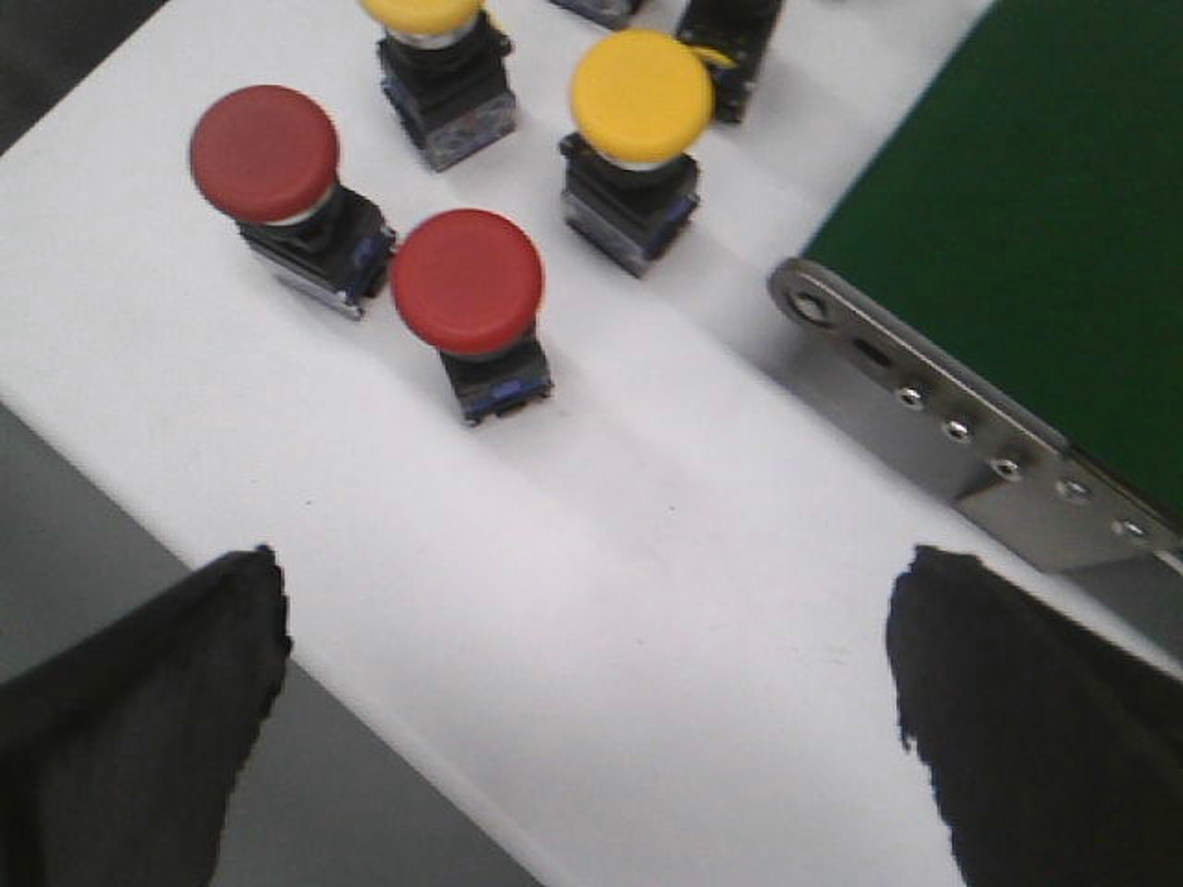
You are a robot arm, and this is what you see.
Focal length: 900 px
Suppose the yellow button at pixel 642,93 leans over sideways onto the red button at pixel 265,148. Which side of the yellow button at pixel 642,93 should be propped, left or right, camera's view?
left
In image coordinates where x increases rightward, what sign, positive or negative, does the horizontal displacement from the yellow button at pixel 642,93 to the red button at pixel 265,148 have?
negative
